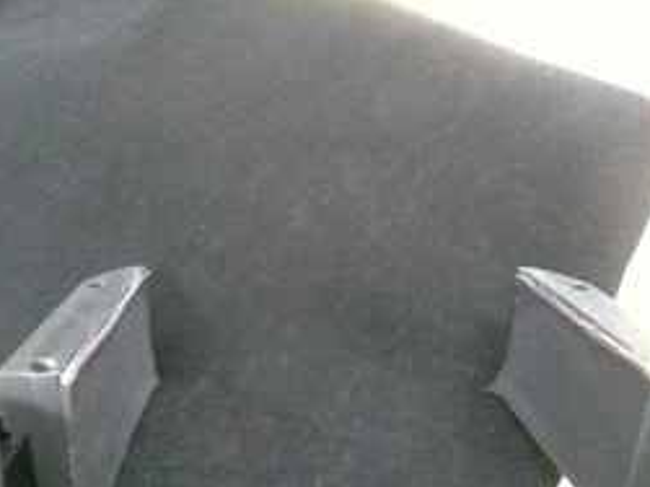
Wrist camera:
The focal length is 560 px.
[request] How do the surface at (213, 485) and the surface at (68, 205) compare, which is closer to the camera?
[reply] surface at (213, 485)
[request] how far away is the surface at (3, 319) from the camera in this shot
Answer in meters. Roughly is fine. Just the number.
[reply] 0.10
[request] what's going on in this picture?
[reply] two grey gripper fingers are held open over a dark piece of woven-looking fabric, with a bright pale surface showing at the right.
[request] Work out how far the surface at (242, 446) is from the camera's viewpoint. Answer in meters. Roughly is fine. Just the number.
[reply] 0.09
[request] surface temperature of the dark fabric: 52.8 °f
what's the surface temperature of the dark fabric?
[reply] the dark fabric's surface is at 52.8 °f.
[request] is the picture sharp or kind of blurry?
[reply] it's a bit soft and grainy, and the bright areas on the right are washed out.
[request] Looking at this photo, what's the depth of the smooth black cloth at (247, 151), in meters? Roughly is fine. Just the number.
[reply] 0.13
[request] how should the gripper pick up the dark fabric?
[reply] pinch a fold or an edge of it gently and lift slowly so it doesn't slip or snag.
